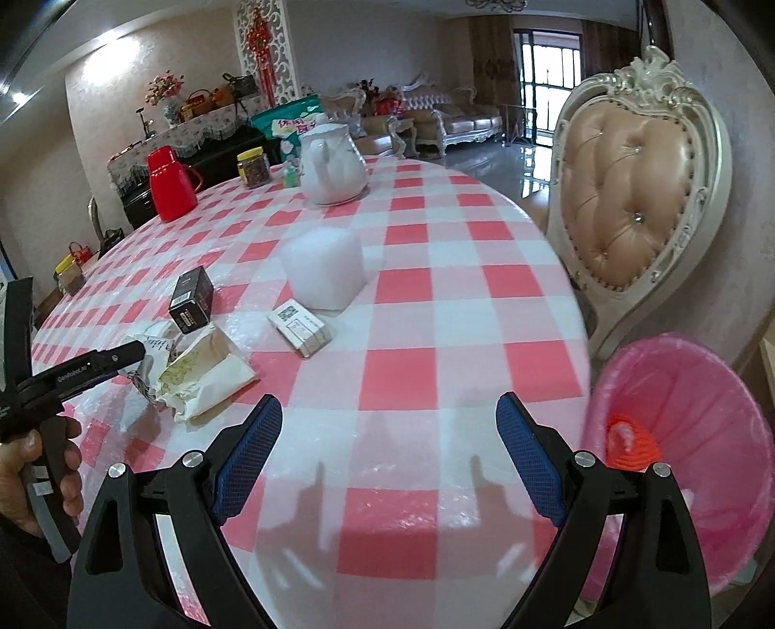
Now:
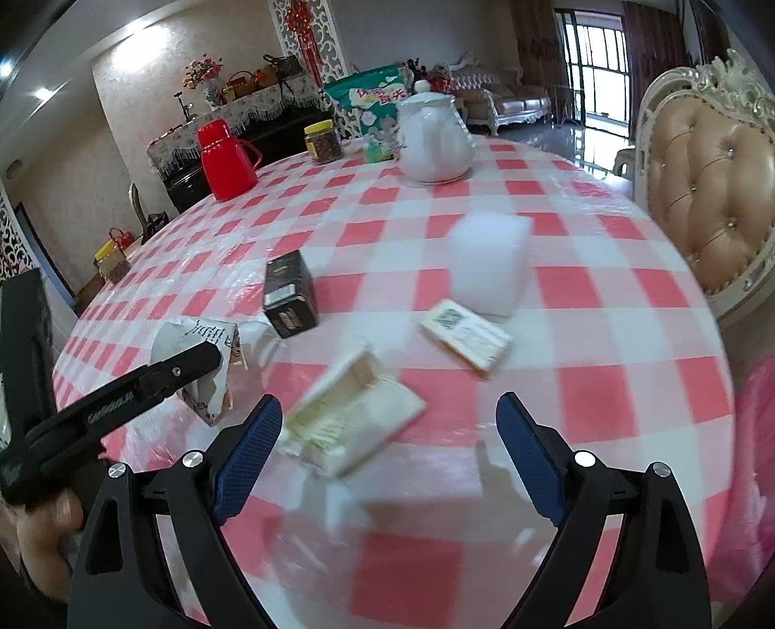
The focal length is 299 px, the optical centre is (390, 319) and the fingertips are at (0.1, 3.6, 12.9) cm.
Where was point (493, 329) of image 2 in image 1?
[314, 319]
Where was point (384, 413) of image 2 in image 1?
[225, 377]
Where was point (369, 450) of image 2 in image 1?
[214, 404]
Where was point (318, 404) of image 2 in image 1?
[184, 369]
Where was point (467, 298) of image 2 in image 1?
[304, 298]
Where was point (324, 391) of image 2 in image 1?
[184, 359]
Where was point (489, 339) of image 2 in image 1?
[308, 327]
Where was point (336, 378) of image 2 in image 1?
[192, 351]
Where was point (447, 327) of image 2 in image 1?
[284, 319]
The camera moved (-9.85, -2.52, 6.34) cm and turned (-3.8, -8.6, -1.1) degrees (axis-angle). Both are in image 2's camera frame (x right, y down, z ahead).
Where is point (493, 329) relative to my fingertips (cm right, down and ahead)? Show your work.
In image 1: (314, 319)
Lens distortion: small
With the camera's turn undone = (314, 319) rotated by (3.8, 8.6, 1.1) degrees = (360, 298)
Parallax in x = 360 - 493 = -133 px
Pixels from centre = 360 - 390 = -30 px
Depth = (focal length · move right - pixels from centre · move ahead) / parallax = (299 · (-9.85) - (-30) · 6.34) / (-133) = (-2945.15 - (-190.2)) / (-133) = -2754.95 / (-133) = 20.7 cm
Right of the camera ≈ 7.5 cm
Down from the camera ≈ 0.8 cm
Offset = (right, down, depth) - fingertips = (7.5, 0.8, 20.7) - (0.1, 3.6, 12.9) = (7.4, -2.8, 7.8) cm
Between the fingers? no
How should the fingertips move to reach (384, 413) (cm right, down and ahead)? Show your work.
In image 1: (225, 377)
Lens distortion: too large to triangulate
Estimated depth ≈ 17.2 cm
Right of the camera ≈ -0.3 cm
Down from the camera ≈ 5.6 cm
Offset = (right, down, depth) - fingertips = (-0.3, 5.6, 17.2) - (0.1, 3.6, 12.9) = (-0.4, 2.0, 4.3) cm
Between the fingers? no
